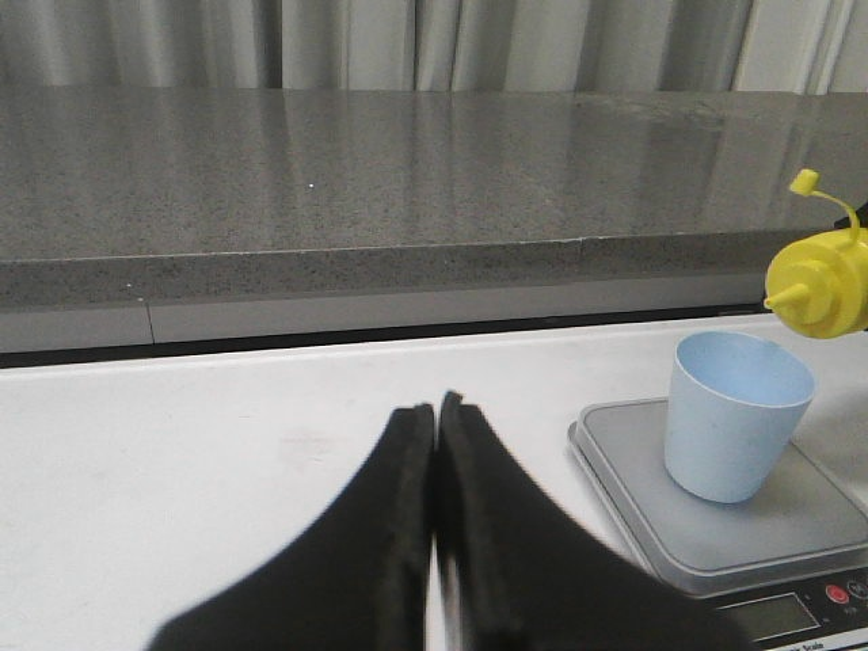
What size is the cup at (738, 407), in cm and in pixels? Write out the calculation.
True size ≈ 9.9 cm
Endpoints: (721, 501), (752, 335)
Apparent size = √((752 − 721)² + (501 − 335)²) = 169 px
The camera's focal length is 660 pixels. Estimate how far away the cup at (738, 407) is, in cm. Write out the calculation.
Distance from the camera = focal length × true size / apparent size = 660 × 9.9 / 169 = 38.7 cm
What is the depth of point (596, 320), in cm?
65.5
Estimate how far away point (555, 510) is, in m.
0.081
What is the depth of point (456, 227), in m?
0.600
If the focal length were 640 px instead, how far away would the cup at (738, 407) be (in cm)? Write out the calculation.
Distance from the camera = focal length × true size / apparent size = 640 × 9.9 / 169 = 37.5 cm
